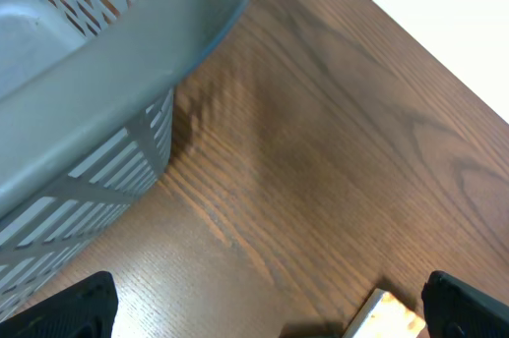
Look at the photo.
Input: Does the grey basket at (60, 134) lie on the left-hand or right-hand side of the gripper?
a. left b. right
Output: a. left
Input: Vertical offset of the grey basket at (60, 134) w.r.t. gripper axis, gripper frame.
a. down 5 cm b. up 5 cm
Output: b. up 5 cm
